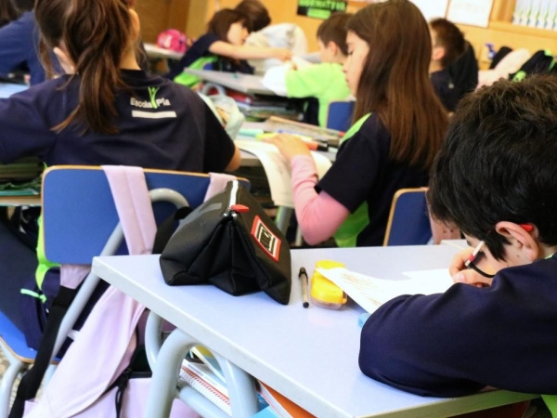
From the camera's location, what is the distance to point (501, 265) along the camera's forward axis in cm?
115

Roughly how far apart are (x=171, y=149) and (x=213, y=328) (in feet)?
2.79

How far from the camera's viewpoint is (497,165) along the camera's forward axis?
1.00 meters

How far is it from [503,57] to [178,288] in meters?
4.33

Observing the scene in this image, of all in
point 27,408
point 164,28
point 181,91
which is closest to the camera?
point 27,408

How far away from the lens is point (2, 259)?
1.79m

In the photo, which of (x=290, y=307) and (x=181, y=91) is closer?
(x=290, y=307)

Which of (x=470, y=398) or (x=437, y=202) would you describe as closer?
(x=470, y=398)

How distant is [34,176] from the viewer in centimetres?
197

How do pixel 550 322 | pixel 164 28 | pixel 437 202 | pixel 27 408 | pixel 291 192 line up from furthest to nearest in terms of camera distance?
pixel 164 28 > pixel 291 192 > pixel 27 408 > pixel 437 202 > pixel 550 322

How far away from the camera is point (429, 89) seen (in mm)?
2101

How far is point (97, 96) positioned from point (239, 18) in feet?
11.2

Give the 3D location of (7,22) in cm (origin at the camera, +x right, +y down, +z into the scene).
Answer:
(-116, -80, 340)

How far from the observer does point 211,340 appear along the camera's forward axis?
1020 mm

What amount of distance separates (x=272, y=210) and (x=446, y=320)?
7.59 feet

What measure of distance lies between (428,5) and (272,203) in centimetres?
357

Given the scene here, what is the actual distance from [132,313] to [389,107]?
0.91m

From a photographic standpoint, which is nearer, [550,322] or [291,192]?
[550,322]

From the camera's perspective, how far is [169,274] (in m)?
1.16

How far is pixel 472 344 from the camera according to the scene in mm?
884

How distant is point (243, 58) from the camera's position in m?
4.78

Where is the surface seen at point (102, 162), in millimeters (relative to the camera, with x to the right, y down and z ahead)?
(-382, -102, 1714)

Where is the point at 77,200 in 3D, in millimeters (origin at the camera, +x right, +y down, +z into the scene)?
(-384, -17, 1510)
